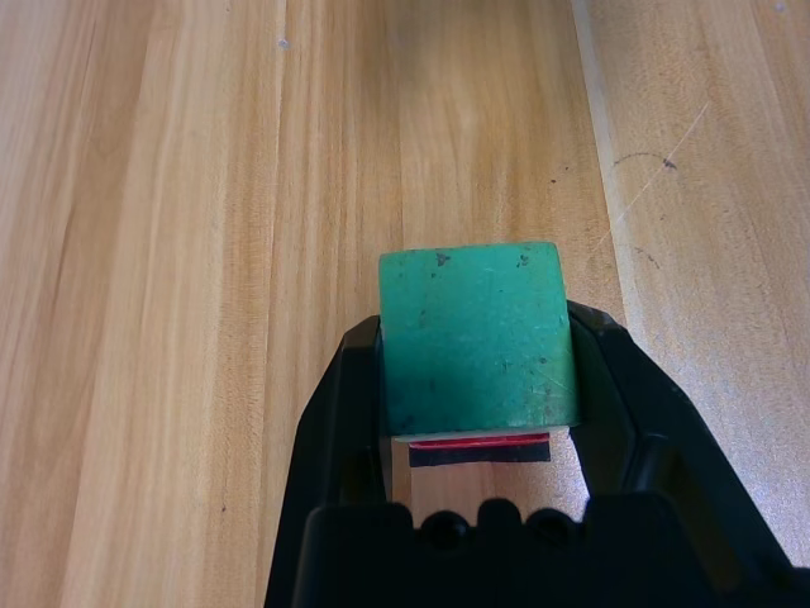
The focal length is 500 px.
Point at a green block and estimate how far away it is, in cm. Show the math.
Position in the image: (476, 332)
Endpoints: (471, 247), (483, 434)
Apparent span = √((483 − 471)² + (434 − 247)²) = 187 px
Actual span ≈ 3.9 cm
Distance from the camera = focal length × actual span ÷ apparent span = 500 × 3.9 ÷ 187 = 10.4 cm
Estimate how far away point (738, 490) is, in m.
0.068
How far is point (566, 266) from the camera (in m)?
0.189
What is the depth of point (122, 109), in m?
0.256
